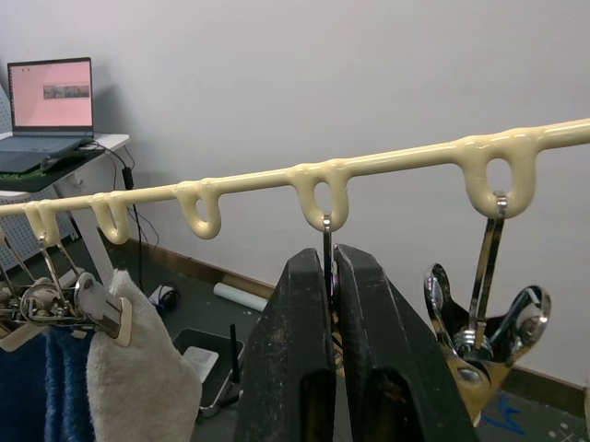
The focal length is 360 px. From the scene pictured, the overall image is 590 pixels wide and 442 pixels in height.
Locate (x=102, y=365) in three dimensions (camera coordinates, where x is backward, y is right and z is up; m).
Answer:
(-0.160, -0.086, -0.066)

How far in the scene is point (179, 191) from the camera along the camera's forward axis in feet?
0.45

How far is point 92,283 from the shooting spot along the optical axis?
0.15 m

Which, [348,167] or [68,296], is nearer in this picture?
[348,167]

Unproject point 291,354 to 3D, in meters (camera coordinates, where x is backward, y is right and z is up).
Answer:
(-0.061, -0.001, -0.023)

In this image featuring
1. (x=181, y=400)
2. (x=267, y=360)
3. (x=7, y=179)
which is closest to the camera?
(x=267, y=360)

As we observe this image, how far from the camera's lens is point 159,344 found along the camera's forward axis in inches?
7.58

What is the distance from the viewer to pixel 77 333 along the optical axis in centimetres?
16.2

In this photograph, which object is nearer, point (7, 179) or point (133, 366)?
point (133, 366)

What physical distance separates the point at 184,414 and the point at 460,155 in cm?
21.4

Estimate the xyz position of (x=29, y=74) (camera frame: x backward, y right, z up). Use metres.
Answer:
(-1.065, -0.798, 0.432)

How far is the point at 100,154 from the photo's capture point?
37.45 inches

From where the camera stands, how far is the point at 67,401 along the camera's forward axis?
0.547 ft

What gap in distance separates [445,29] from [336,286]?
71.5 cm

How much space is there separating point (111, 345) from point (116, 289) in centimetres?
2.5

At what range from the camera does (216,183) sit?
0.12 meters

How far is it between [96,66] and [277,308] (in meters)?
1.27

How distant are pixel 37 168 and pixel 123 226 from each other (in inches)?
36.94

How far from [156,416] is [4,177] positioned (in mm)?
976

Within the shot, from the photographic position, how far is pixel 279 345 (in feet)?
0.21

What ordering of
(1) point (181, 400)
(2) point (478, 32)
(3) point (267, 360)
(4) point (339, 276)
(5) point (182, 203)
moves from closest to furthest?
(3) point (267, 360), (4) point (339, 276), (5) point (182, 203), (1) point (181, 400), (2) point (478, 32)

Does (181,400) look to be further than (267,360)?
Yes

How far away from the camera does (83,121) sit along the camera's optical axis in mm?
1026
